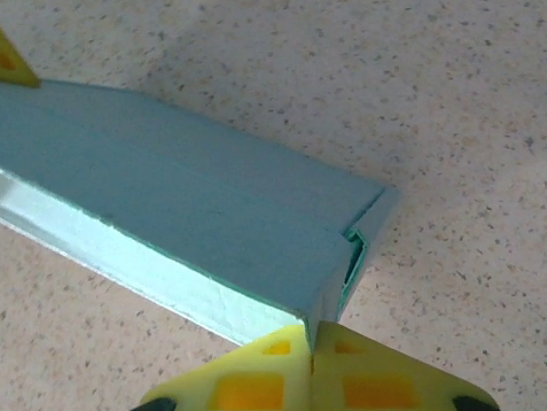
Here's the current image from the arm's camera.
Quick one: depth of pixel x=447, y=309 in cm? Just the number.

21.1

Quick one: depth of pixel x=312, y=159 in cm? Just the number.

21.9

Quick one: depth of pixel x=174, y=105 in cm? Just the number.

23.9

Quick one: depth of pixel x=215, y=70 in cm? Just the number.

23.1

